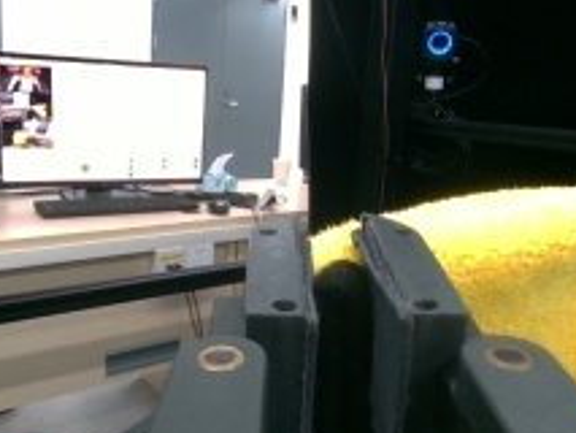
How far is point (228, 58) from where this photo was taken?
199.22 inches

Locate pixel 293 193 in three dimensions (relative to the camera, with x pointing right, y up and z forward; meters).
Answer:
(0.017, 0.077, 1.999)

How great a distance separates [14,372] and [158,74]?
2.978 ft

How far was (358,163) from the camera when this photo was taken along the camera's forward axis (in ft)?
4.786

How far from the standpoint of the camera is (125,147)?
172.7 cm

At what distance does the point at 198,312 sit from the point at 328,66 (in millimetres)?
748

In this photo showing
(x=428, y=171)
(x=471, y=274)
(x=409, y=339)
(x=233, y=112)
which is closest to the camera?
(x=409, y=339)

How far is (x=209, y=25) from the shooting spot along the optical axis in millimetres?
4897

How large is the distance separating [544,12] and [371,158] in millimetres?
478

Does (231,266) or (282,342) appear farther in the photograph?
(231,266)

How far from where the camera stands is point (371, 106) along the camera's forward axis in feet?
4.636

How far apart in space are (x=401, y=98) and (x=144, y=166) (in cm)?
79.7

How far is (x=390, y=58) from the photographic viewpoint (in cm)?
137.1

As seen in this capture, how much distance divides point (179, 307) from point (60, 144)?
56.5cm

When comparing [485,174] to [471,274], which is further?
[485,174]

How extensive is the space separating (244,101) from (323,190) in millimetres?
3974

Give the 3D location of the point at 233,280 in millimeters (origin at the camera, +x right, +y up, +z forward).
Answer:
(-117, -136, 1254)

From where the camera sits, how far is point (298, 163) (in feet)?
7.848

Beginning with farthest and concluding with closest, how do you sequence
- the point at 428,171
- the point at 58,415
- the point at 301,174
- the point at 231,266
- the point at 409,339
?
the point at 301,174, the point at 58,415, the point at 428,171, the point at 231,266, the point at 409,339

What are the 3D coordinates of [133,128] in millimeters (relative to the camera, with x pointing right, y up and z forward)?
(-456, 259, 1727)

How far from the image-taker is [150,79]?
171.8 cm

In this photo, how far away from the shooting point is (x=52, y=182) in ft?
5.393

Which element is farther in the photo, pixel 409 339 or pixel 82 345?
pixel 82 345
